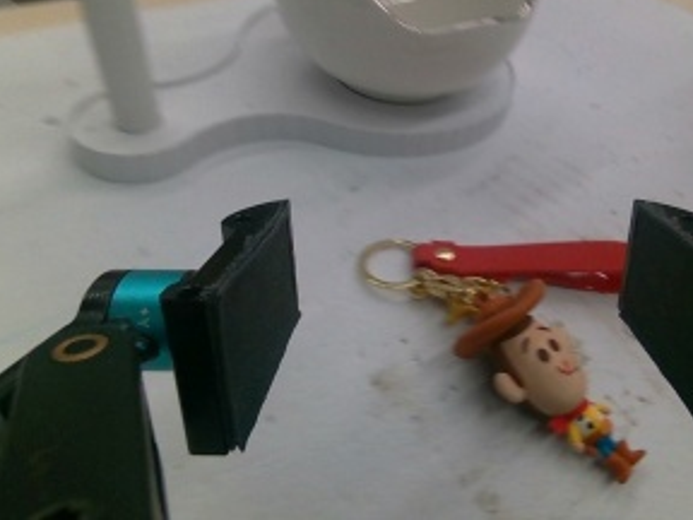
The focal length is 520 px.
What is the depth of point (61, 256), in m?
0.199
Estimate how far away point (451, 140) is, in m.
0.278
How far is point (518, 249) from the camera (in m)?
0.226
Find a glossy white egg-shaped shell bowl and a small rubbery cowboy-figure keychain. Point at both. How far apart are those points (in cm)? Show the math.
Glossy white egg-shaped shell bowl: pixel (386, 30), depth ≈ 22.3 cm
Small rubbery cowboy-figure keychain: pixel (528, 347), depth ≈ 17.6 cm
Difference across the image ≈ 13.5 cm
Depth difference = 22.3 − 17.6 = 4.7 cm
Distance = √(difference across the image² + depth difference²) = √(13.5² + 4.7²) = 14.3 cm
